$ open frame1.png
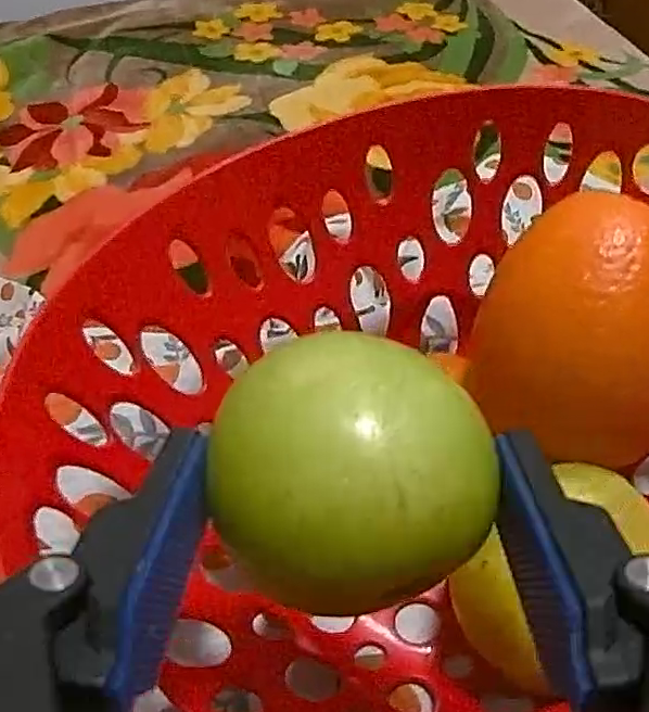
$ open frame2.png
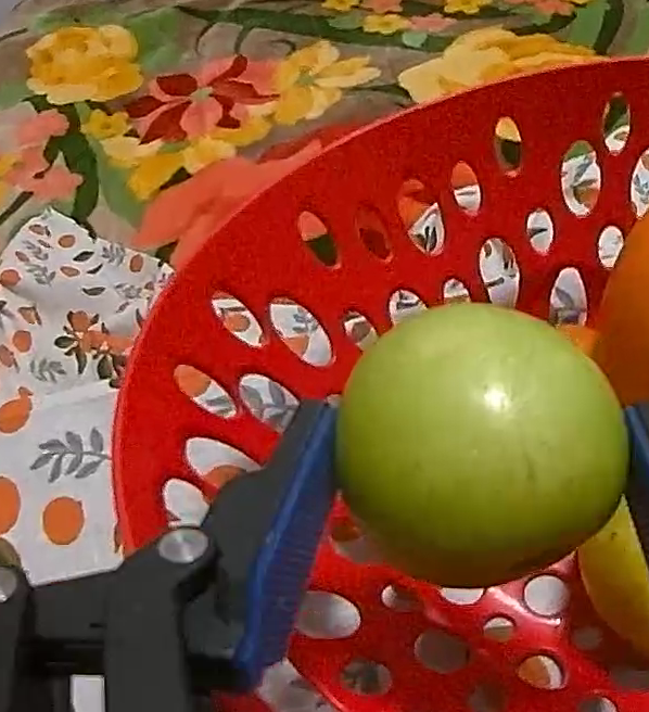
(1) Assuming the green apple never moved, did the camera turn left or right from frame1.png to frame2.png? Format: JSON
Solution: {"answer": "left"}
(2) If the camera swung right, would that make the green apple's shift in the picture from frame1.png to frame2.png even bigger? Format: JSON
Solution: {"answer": "no"}
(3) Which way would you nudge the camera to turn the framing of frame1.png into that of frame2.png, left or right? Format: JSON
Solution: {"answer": "left"}
